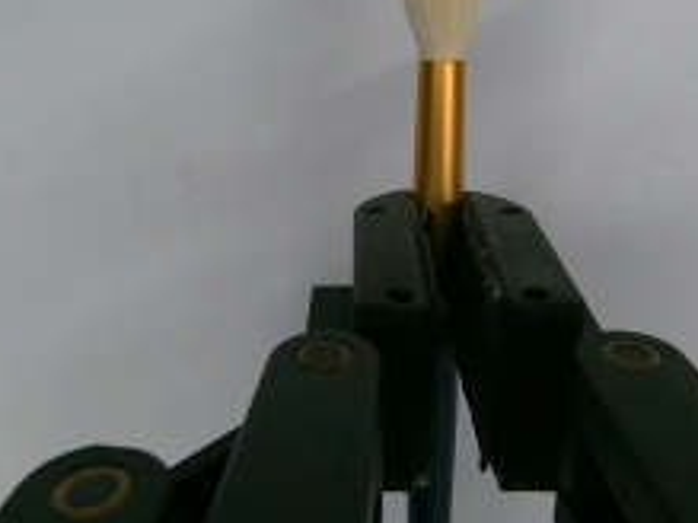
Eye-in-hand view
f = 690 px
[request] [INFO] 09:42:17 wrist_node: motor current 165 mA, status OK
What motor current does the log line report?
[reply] The log line reports a motor current of 165 mA.
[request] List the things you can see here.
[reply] Gripper, brush, pale grey surface
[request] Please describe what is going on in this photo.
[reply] A black gripper is holding a brush between its two jaws. The brush has pale bristles pointing away from the gripper and a shiny gold-coloured metal collar. Behind it is a plain, light grey surface.
[request] Please compute the straight-line distance between the spot at (613,58) and the brush near (441,62).
[reply] That's roughly 0.039 m.
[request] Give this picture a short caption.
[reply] Brush held in a black gripper
[request] nearer the camera? the brush near (441,62) or the spot at (1,94)
[reply] The brush near (441,62) is nearer.
